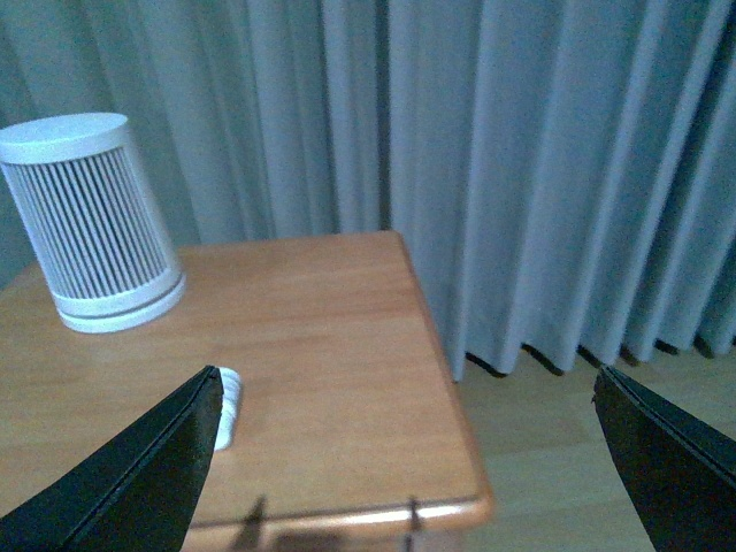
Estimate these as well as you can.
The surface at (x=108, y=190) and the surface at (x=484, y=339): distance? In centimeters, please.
83.6 cm.
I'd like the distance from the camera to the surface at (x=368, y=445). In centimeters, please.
32.7 cm.
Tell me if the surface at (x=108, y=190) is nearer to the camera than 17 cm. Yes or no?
No.
